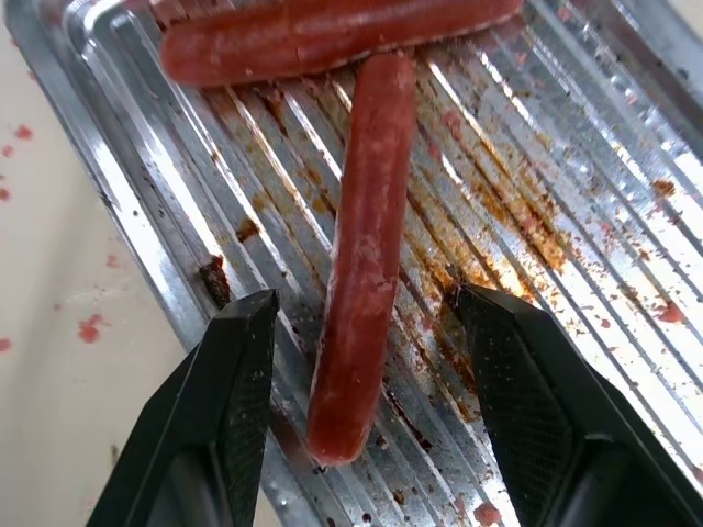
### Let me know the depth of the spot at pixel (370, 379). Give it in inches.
Its depth is about 3.7 in.

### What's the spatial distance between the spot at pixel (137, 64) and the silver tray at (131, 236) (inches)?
Estimated: 2.0 in.

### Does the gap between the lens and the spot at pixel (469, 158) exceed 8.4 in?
no

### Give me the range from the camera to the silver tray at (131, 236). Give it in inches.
Maybe 4.3 in.

